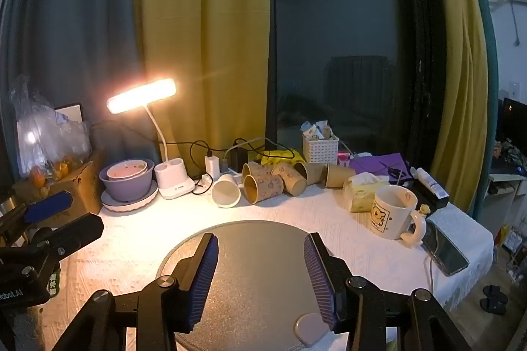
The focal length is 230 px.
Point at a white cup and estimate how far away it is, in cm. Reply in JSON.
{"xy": [226, 193], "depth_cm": 55.6}
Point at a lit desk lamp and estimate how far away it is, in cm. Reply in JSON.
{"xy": [142, 95], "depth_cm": 40.9}
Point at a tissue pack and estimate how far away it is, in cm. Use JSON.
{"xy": [364, 191], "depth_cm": 49.7}
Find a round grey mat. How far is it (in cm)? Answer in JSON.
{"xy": [257, 292], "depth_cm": 32.5}
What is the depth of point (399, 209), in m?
0.377
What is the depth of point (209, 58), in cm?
53.3
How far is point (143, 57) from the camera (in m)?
0.463
